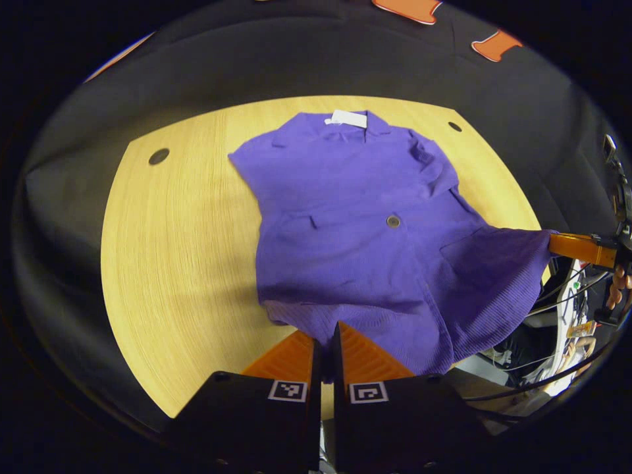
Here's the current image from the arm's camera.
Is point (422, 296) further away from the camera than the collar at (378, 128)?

no

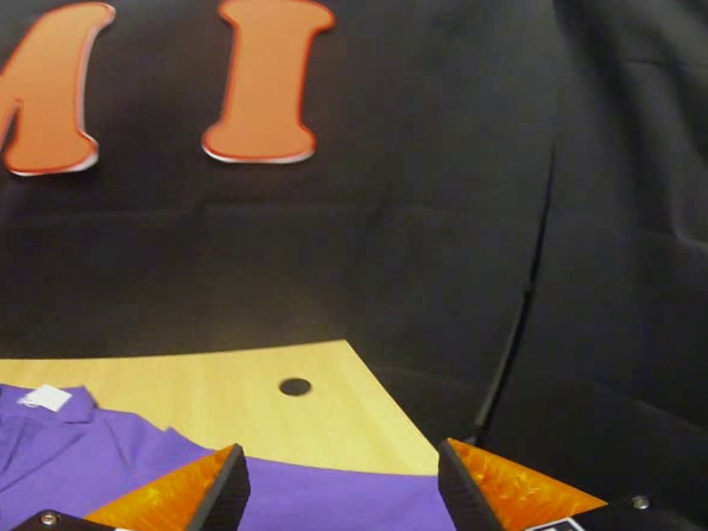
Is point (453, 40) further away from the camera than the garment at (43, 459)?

yes

